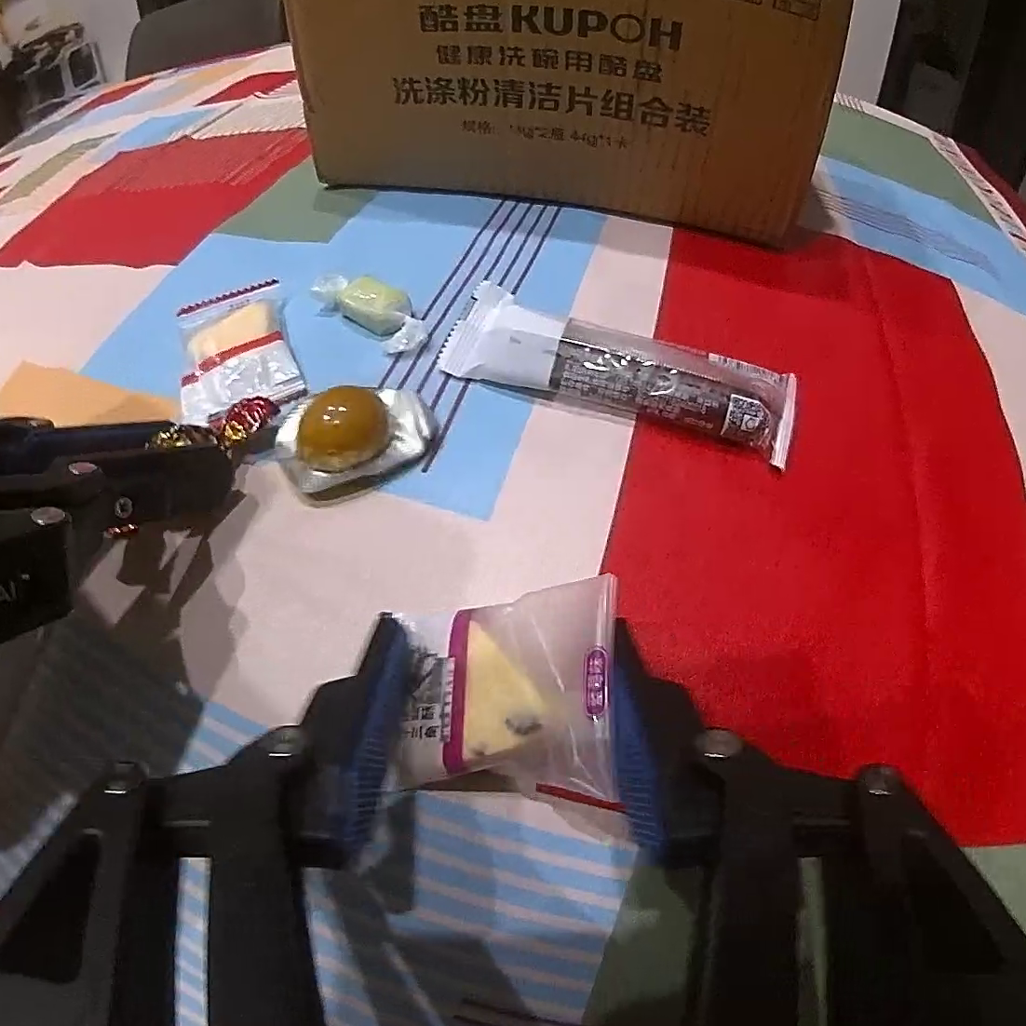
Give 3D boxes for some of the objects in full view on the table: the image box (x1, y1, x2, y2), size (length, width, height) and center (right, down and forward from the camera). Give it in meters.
1. clear plastic snack tube: [438, 283, 797, 469]; [0.108, 0.027, 0.017]; [0.032, -0.041, 0.165] m

